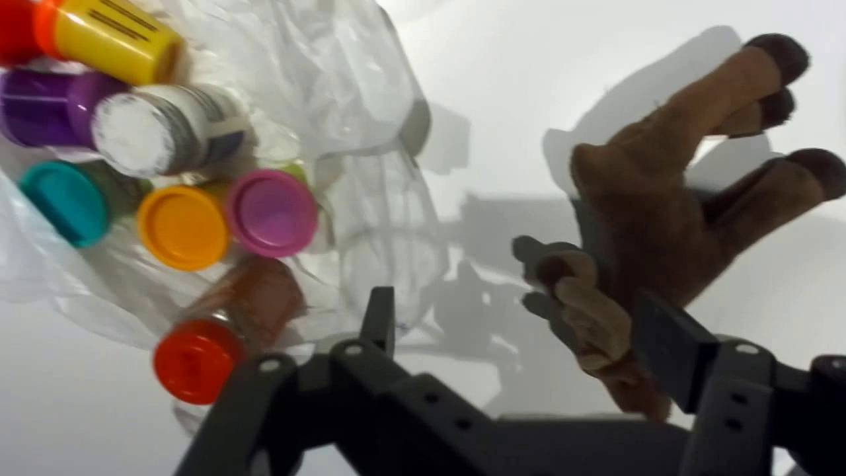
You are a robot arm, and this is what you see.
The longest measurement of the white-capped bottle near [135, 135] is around 9 cm.
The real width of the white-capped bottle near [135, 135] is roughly 5 cm.
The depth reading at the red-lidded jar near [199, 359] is 25 cm.
